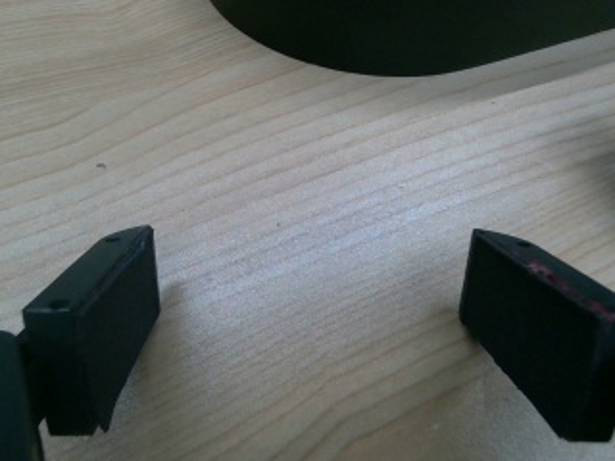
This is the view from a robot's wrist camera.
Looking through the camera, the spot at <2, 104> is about 12.5 centimetres away.
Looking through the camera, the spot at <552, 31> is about 15.0 centimetres away.
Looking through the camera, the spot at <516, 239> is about 8.6 centimetres away.
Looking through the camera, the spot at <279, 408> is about 9.0 centimetres away.
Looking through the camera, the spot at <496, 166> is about 12.9 centimetres away.
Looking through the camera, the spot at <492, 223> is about 11.9 centimetres away.
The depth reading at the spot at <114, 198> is 11.2 centimetres.
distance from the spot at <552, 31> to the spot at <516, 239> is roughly 10.3 centimetres
